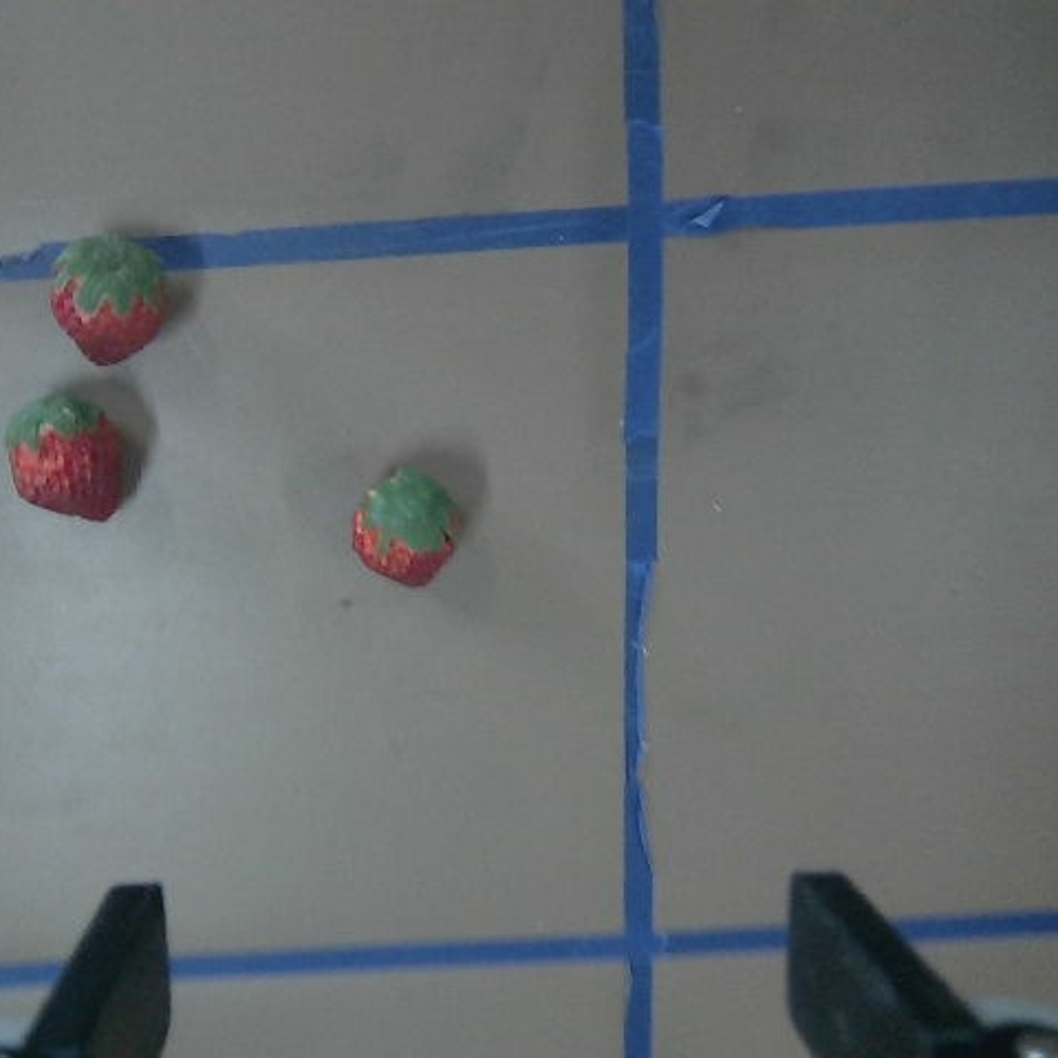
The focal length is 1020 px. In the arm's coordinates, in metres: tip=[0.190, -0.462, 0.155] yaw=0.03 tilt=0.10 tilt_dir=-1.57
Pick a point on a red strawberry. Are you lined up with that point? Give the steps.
Red strawberry: pixel (65, 441)
Where the gripper would land: (438, 608)
Gap right in the image ≈ -0.103 m
Gap up in the image ≈ 0.058 m
Image right, in the arm's axes = (cos(yaw), sin(yaw)) = (cos(0.03), sin(0.03)) = (1.000, 0.030)
Image up, in the arm's axes = (-sin(yaw), cos(yaw)) = (-0.030, 1.000)
Move = gap right × image right + gap up × image up = -0.103 × (1.000, 0.030) + 0.058 × (-0.030, 1.000) = (-0.105, 0.055) m
New position = tip + move = (0.190, -0.462) + (-0.105, 0.055) = (0.085, -0.407) m
Distance to move = √((-0.105)² + 0.055²) = 0.119 m
Lined up (within 0.02 m)? 0.119 ≥ 0.02, so no
